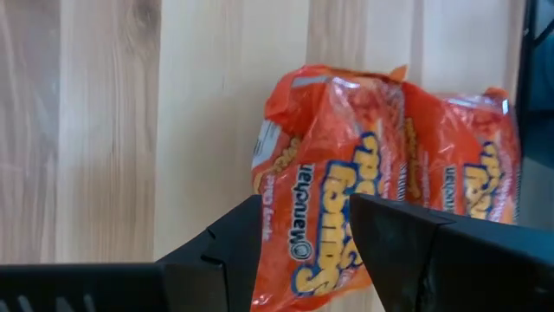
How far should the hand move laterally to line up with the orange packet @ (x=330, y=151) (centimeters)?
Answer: right: 1.4
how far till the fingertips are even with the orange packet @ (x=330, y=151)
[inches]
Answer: 1.3
